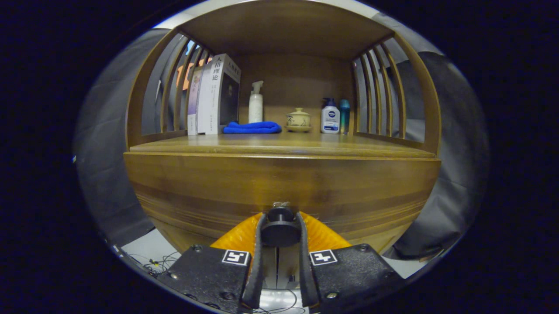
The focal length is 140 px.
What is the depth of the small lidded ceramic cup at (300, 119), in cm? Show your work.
Physical span: about 6.9 cm
Edge pixels: (286, 119), (310, 119)
Span in the image = 310 - 286 = 24 px
Distance = focal length * physical span / span in the image = 140 * 6.9 / 24 = 40.2 cm
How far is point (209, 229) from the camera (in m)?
0.153
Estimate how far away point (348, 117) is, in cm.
44.0
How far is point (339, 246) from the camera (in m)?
0.072
